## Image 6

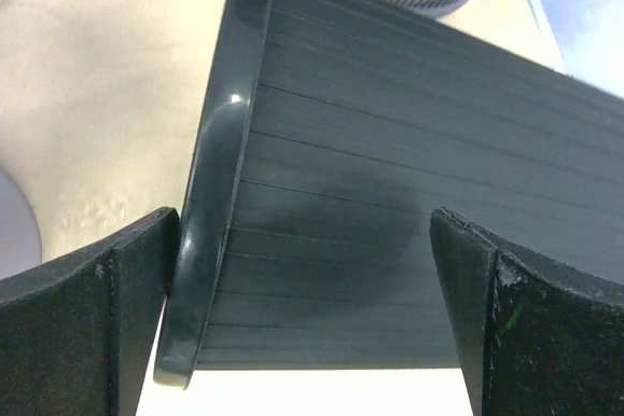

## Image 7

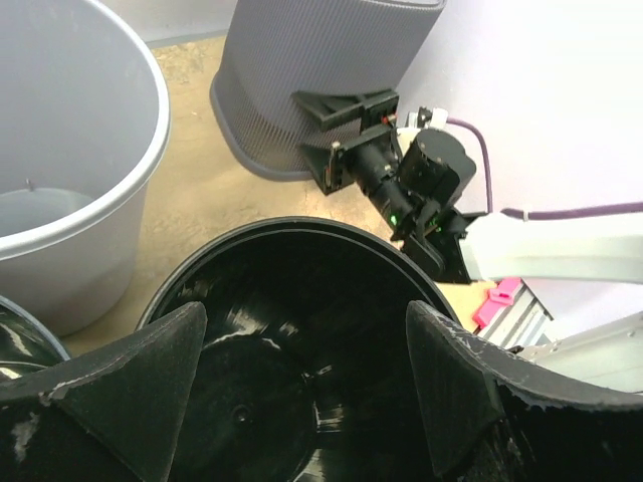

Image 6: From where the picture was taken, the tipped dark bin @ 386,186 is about seven inches away.
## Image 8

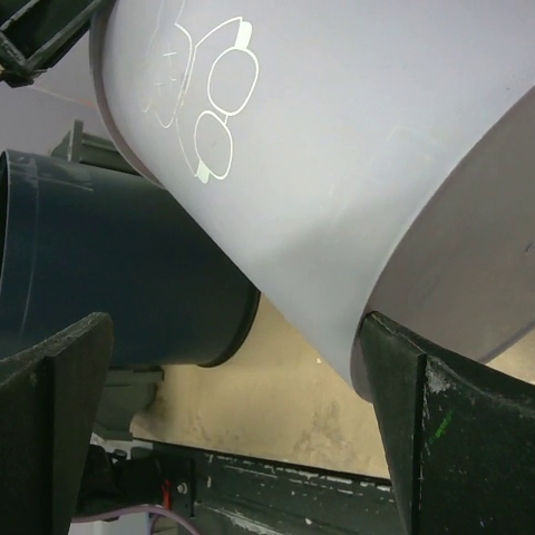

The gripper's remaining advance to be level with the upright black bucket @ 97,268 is seven inches.
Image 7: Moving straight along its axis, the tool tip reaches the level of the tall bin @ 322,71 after fifteen inches.
